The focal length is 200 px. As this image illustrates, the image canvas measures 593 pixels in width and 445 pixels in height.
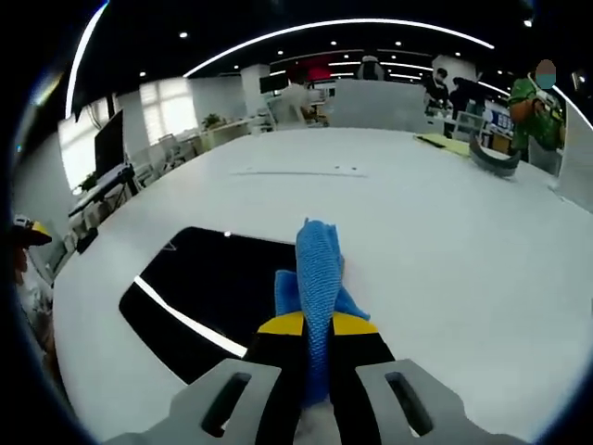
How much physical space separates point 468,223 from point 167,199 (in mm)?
575

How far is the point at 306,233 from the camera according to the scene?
0.432 ft

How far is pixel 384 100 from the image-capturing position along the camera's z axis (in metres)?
0.747

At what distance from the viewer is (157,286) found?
6.21 inches

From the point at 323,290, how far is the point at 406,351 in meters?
0.075

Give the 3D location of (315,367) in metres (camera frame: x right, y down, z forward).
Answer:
(0.004, 0.067, 0.076)

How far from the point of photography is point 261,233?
223 millimetres

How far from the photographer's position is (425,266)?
0.155 meters

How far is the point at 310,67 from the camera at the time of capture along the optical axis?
6.903 feet

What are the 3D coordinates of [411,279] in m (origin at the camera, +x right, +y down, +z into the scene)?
(0.089, 0.045, 0.147)

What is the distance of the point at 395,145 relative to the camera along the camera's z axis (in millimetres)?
506

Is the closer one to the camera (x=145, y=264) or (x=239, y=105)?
(x=145, y=264)

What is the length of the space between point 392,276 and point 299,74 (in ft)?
10.099

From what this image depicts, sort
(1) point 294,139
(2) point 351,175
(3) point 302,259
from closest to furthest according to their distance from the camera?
(3) point 302,259, (2) point 351,175, (1) point 294,139

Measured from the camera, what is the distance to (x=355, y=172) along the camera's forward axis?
340 mm

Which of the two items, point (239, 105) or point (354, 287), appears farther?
point (239, 105)

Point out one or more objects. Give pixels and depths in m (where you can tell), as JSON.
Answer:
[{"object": "cloth", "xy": [320, 278], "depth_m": 0.108}, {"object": "mirror", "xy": [208, 287]}]

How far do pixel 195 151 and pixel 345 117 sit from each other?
4028mm
